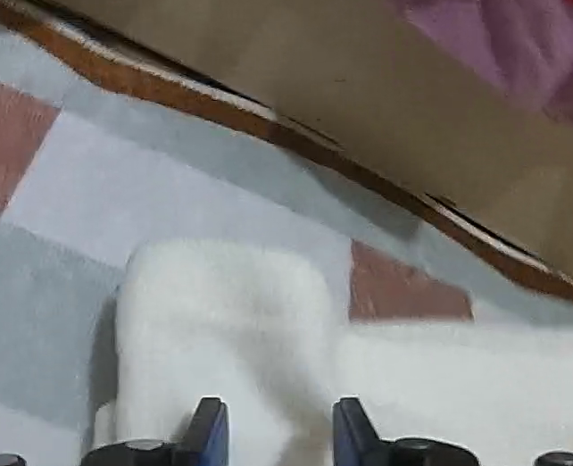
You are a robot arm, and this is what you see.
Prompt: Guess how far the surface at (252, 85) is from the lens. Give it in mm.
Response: Roughly 316 millimetres from the viewpoint.

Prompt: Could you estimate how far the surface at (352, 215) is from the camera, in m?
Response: Around 0.313 metres.

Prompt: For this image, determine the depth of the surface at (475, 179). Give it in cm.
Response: I'd say 34.0 centimetres.

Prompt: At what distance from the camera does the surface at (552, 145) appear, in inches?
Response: Its depth is about 12.5 inches.

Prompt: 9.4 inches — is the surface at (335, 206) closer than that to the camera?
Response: No.

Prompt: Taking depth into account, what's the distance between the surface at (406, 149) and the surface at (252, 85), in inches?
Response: ~3.3 inches

